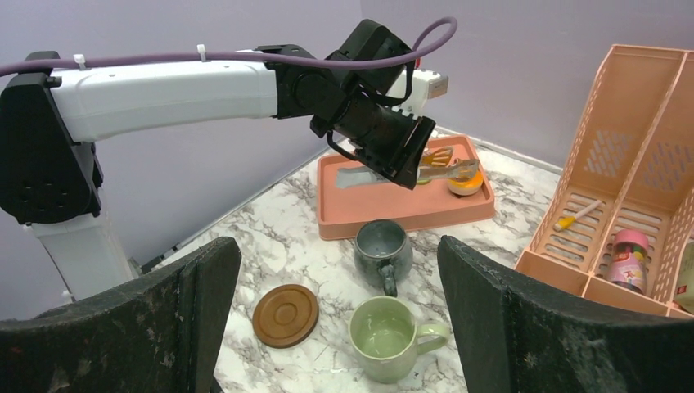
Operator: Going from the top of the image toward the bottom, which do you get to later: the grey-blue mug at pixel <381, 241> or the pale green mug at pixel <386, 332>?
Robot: the pale green mug
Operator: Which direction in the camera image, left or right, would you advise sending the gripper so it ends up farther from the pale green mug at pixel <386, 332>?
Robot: left
